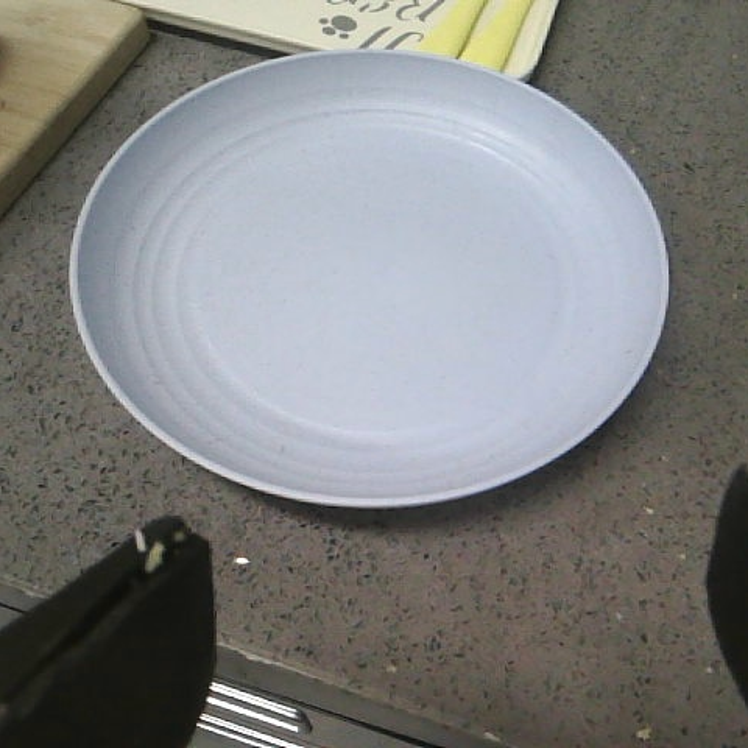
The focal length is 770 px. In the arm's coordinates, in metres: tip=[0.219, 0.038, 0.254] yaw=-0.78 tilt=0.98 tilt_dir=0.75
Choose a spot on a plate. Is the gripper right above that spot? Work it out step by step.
Plate: pixel (368, 281)
Spot straight below the gripper: (431, 738)
Error right in the image ~ -0.027 m
Error up in the image ~ 0.171 m
Image right, in the arm's axes = (cos(yaw), sin(yaw)) = (cos(-0.78), sin(-0.78)) = (0.711, -0.703)
Image up, in the arm's axes = (-sin(yaw), cos(yaw)) = (0.703, 0.711)
Move = error right * image right + error up * image up = -0.027 * (0.711, -0.703) + 0.171 * (0.703, 0.711) = (0.101, 0.141) m
Target = tip + move = (0.219, 0.038) + (0.101, 0.141) = (0.320, 0.179) m
Distance to move = sqrt(0.101**2 + 0.141**2) = 0.173 m
Lined up (within 0.02 m)? 0.173 >= 0.02, so no
